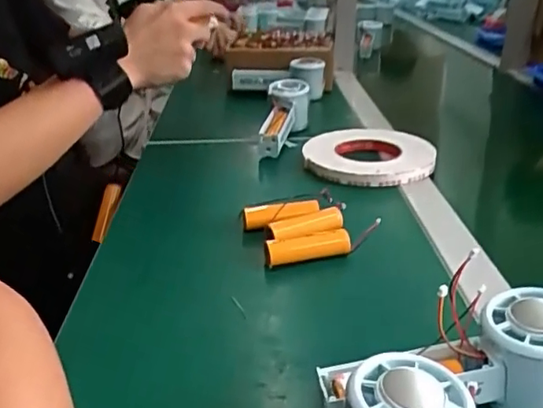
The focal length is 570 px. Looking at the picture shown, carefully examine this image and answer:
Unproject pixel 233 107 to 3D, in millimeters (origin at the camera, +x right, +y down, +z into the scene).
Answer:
(-72, -181, 1067)

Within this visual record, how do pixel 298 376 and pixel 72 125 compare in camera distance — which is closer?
pixel 298 376

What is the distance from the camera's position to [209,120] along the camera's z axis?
121.1 cm

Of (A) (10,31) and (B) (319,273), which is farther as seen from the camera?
(A) (10,31)

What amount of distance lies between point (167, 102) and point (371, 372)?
1194 mm

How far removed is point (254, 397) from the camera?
13.55 inches

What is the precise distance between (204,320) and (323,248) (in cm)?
11.9

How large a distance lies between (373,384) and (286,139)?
51.5 centimetres

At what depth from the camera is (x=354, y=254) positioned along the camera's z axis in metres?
0.49

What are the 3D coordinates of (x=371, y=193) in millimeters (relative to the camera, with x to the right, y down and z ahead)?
(105, -11, 595)

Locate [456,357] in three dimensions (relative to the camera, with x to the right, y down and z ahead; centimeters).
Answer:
(10.4, 8.6, 32.0)

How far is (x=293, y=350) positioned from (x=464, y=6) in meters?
1.81

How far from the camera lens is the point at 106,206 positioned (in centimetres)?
64.2

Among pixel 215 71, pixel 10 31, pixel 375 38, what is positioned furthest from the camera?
pixel 375 38

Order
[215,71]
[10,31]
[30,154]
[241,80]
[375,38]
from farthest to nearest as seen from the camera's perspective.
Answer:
1. [375,38]
2. [215,71]
3. [241,80]
4. [10,31]
5. [30,154]

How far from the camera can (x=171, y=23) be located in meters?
0.61

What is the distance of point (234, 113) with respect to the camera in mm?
1092

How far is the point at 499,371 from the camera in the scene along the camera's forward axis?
0.31 meters

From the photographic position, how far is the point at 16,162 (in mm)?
532

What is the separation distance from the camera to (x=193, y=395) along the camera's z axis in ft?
1.16

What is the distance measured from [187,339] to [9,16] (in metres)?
0.57

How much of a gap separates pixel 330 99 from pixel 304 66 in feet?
0.22

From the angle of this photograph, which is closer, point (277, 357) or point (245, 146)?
point (277, 357)
